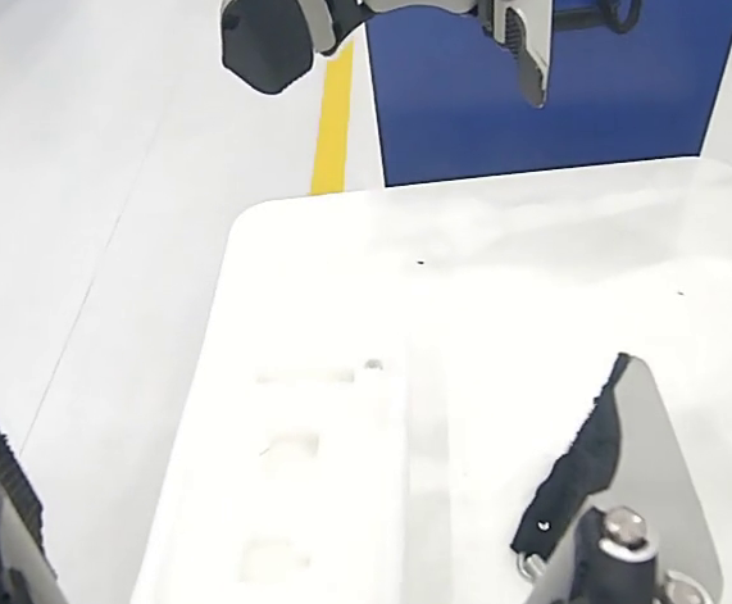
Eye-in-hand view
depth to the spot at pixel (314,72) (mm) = 2305
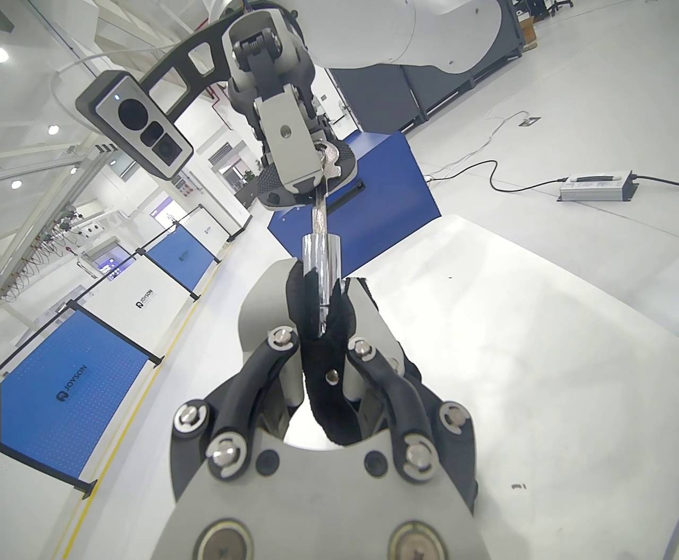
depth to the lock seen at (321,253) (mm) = 125
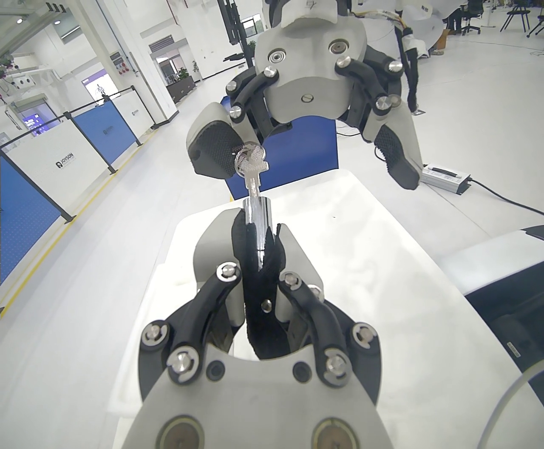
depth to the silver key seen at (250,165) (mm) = 136
